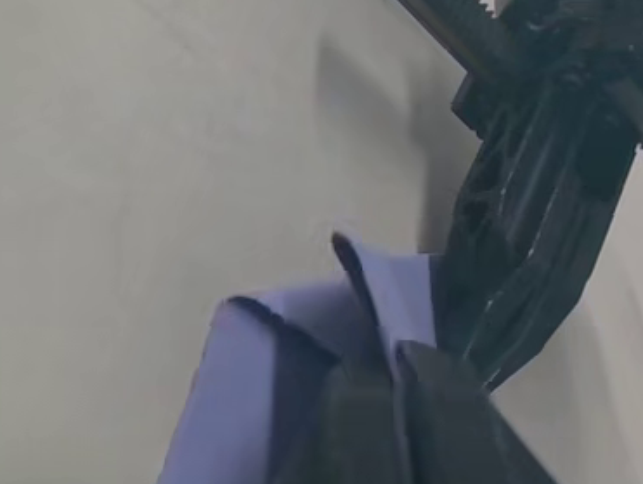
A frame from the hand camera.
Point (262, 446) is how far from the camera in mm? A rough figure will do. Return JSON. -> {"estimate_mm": 101}
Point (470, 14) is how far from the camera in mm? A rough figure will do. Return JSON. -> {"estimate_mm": 159}
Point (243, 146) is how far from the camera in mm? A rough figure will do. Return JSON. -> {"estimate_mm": 141}
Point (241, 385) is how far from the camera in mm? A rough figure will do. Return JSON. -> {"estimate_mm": 106}
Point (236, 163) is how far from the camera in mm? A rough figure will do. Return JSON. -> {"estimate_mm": 137}
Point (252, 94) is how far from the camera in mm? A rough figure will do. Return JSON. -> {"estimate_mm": 152}
